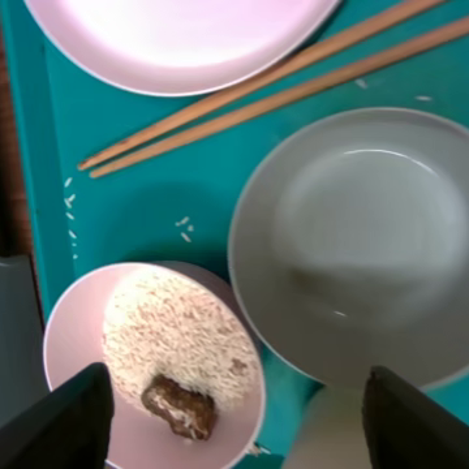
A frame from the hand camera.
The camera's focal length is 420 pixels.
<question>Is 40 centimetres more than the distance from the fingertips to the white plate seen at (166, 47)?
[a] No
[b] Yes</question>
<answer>[b]</answer>
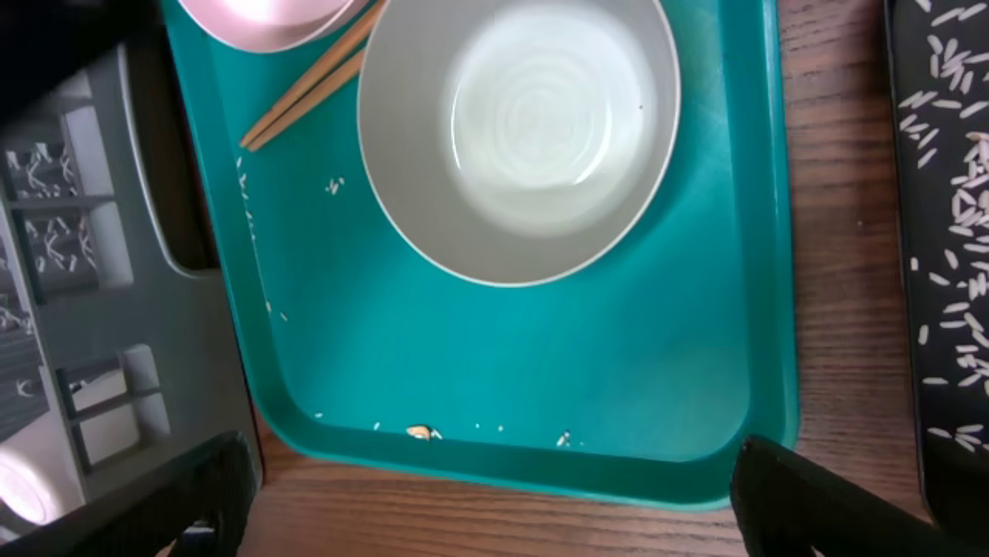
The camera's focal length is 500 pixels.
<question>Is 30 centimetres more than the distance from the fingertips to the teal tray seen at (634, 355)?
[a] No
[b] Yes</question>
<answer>[b]</answer>
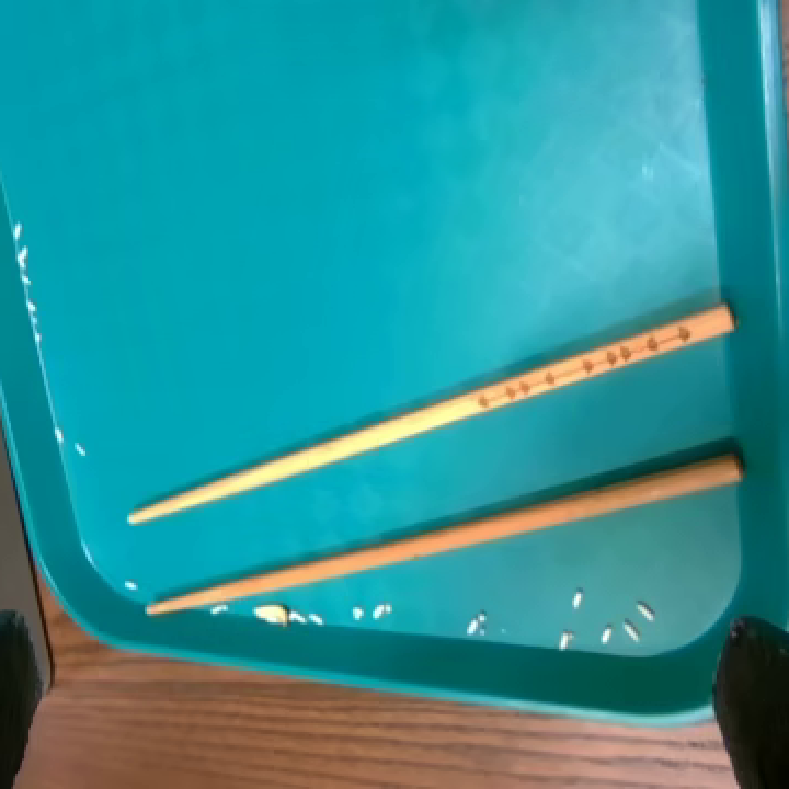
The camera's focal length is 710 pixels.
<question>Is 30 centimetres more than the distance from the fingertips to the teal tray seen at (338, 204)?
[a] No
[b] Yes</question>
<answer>[b]</answer>
